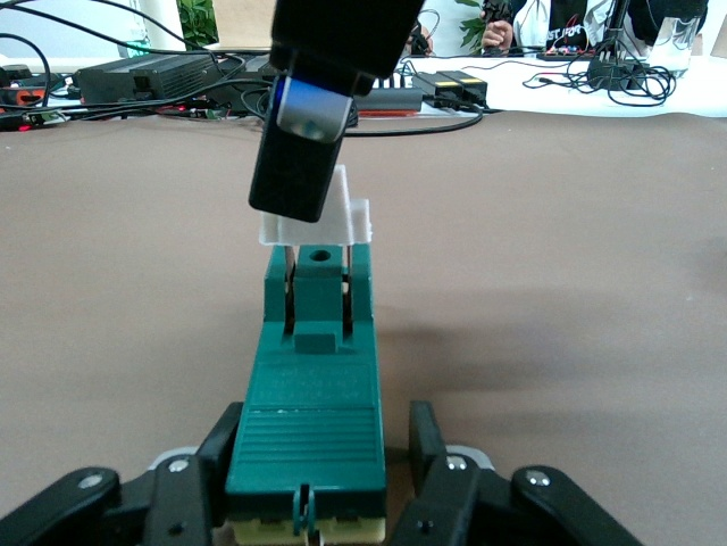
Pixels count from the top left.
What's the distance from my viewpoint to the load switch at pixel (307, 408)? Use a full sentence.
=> The picture puts the load switch at pixel (307, 408) at a depth of 13.6 cm.
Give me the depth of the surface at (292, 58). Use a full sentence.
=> Relative to the camera, the surface at (292, 58) sits at a depth of 12.6 cm.
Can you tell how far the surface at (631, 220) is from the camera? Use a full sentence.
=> The surface at (631, 220) sits 31.3 cm from the camera.
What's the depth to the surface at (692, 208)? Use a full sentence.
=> The camera is separated from the surface at (692, 208) by 32.6 cm.
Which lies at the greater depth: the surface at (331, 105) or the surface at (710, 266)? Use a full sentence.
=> Ranking the surface at (331, 105) and the surface at (710, 266) by depth, the farther comes out as the surface at (710, 266).
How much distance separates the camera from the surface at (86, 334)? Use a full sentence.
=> The range from the camera to the surface at (86, 334) is 21.4 cm.
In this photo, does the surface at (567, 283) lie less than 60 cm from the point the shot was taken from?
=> yes
